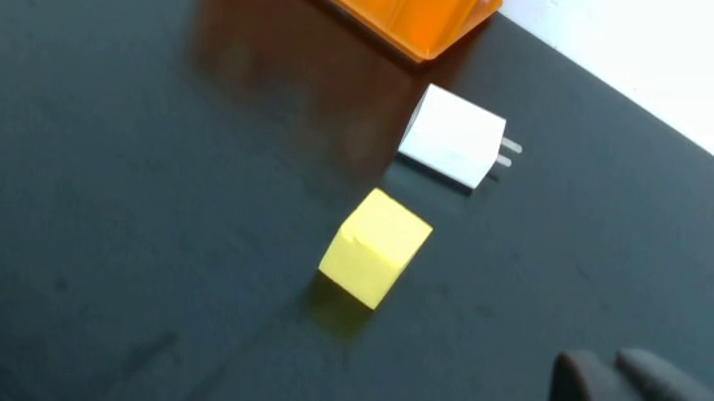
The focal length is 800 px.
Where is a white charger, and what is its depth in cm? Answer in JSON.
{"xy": [452, 137], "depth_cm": 47.5}
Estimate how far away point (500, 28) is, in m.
0.639
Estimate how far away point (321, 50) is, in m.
0.533
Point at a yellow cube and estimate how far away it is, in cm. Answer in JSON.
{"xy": [376, 242], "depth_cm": 37.8}
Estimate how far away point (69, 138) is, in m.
0.403
